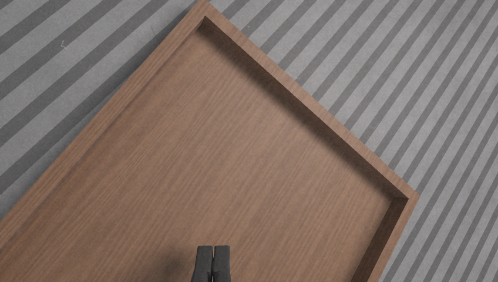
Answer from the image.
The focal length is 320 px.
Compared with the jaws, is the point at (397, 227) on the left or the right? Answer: right
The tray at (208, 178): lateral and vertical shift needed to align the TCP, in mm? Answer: left: 4; up: 19
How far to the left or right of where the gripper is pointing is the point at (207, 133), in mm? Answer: left: 5
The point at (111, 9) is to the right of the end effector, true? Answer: No
